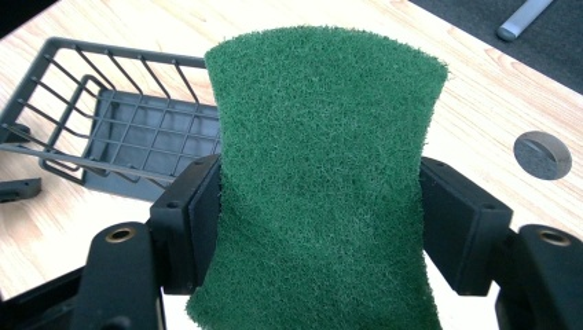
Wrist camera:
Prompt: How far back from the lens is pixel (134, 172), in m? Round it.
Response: approximately 0.19 meters

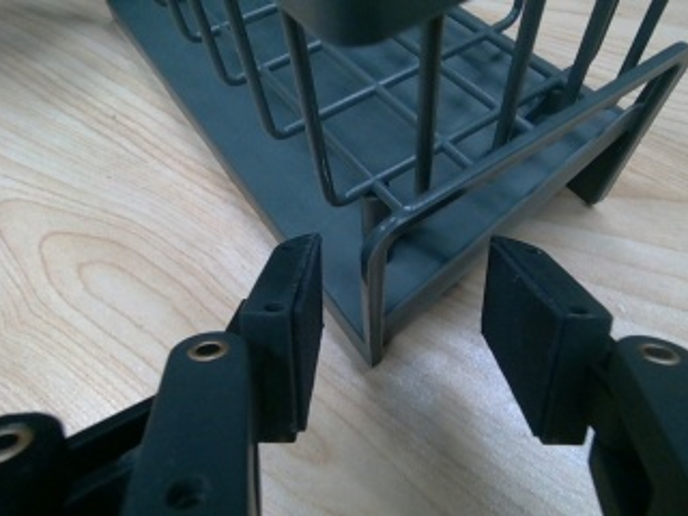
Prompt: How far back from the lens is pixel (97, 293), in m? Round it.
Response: approximately 0.15 meters

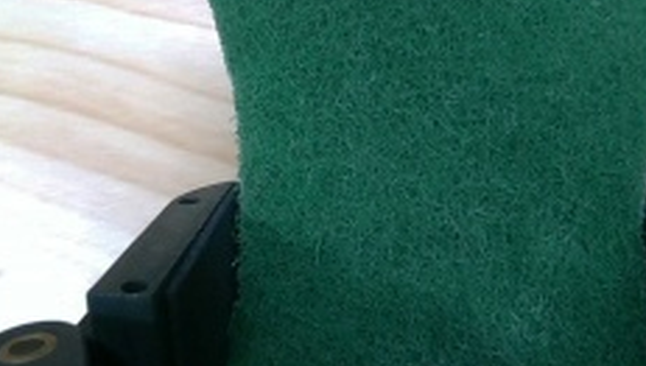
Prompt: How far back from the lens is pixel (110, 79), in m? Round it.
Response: approximately 0.13 meters

